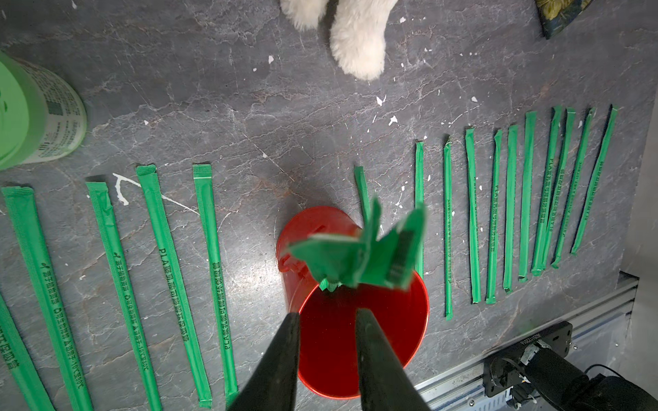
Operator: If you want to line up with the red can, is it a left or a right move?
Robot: Confirmed: right.
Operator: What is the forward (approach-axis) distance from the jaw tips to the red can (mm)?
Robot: Close to 58 mm.
